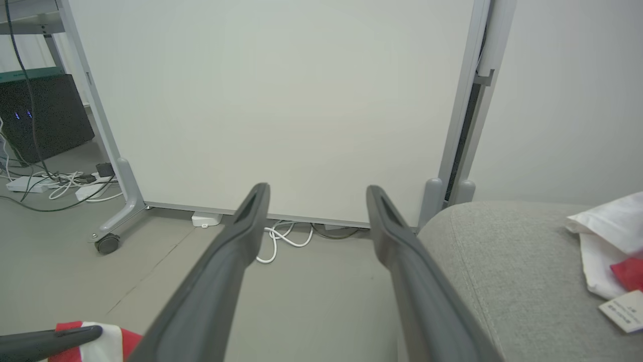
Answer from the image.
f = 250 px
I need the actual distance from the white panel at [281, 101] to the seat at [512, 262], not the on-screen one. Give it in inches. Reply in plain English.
They're about 21.5 in apart.
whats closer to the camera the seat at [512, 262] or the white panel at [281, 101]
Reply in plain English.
The seat is in front.
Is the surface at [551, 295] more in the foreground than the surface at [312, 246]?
Yes.
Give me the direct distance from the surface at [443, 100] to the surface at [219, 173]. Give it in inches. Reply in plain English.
Somewhere around 25.0 in.
